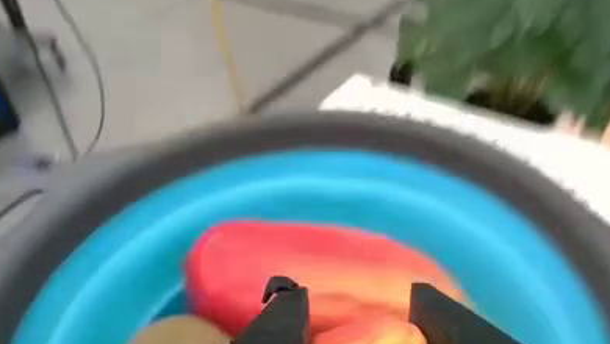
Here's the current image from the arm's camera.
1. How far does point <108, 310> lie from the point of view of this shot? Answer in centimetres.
The depth is 18.9 cm.
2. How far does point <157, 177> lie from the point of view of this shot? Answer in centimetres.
The depth is 20.8 cm.
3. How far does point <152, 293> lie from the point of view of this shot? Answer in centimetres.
The depth is 20.5 cm.
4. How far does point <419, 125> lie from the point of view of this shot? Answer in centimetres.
The depth is 21.1 cm.
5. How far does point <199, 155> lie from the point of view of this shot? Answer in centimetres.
The depth is 21.6 cm.
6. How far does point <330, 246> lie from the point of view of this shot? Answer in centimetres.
The depth is 19.1 cm.
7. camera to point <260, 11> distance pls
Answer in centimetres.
312.8 cm from the camera.
